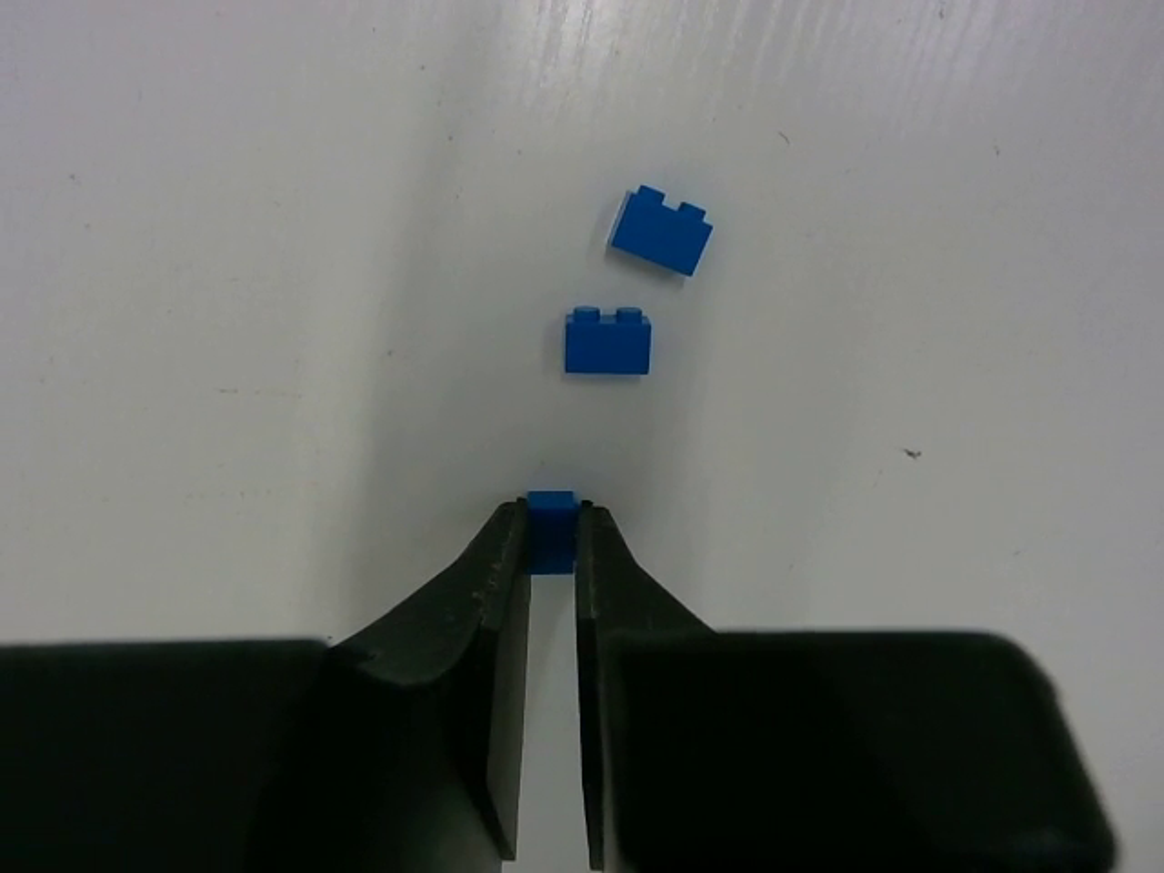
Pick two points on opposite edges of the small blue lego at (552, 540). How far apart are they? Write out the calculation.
Actual size ≈ 1.7 cm
Opposite edges: (552, 491), (552, 573)
Size in the image = 573 - 491 = 82 px
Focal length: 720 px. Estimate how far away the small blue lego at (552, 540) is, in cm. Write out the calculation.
Depth = focal length * actual size / size in the image = 720 * 1.7 / 82 = 14.9 cm
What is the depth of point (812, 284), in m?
0.13
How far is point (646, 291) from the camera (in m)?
0.13
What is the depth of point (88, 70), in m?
0.12
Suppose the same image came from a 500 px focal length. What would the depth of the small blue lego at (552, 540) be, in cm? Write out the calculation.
Depth = focal length * actual size / size in the image = 500 * 1.7 / 82 = 10.4 cm
